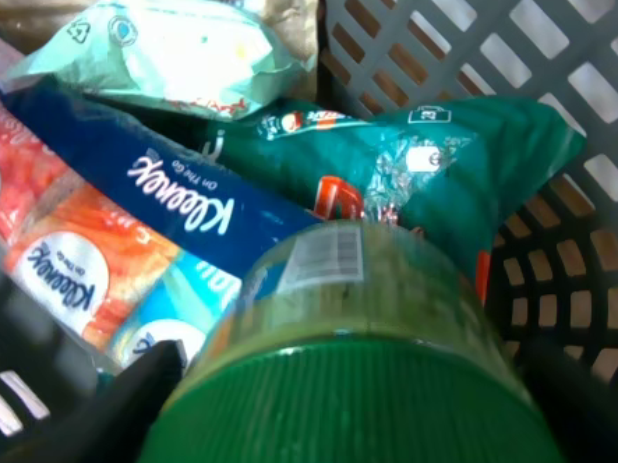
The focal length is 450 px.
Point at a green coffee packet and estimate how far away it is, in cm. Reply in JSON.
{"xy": [183, 55], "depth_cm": 19.5}
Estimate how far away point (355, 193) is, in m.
0.166
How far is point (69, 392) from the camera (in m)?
0.216
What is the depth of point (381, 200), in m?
0.161
